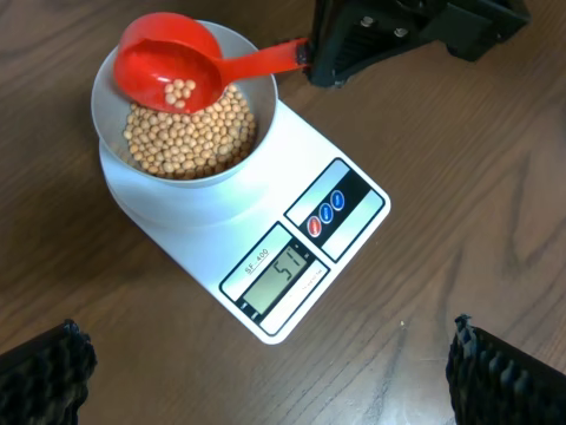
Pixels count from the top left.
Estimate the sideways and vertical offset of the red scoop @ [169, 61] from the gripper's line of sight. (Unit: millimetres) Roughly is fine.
left 66, then up 51
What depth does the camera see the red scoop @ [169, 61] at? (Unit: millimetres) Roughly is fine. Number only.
246
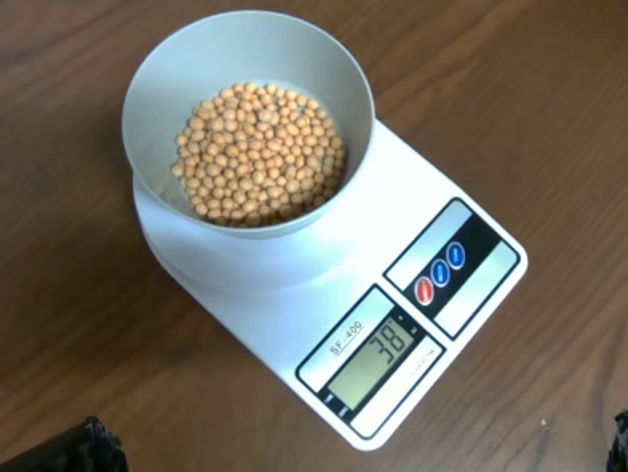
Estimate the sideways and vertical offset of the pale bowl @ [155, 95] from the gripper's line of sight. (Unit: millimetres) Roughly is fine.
left 106, then up 38
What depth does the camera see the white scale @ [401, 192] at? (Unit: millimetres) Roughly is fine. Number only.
309
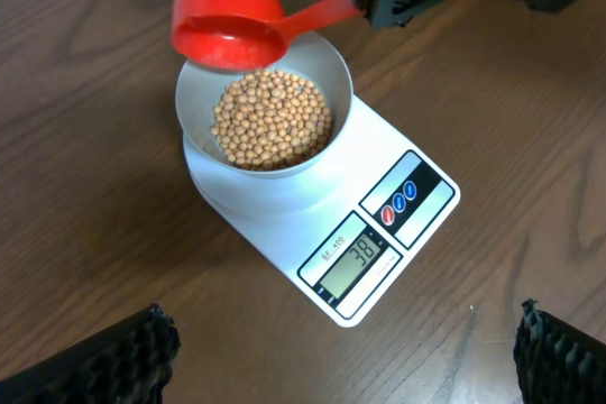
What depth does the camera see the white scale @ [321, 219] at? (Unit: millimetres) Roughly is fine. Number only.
289
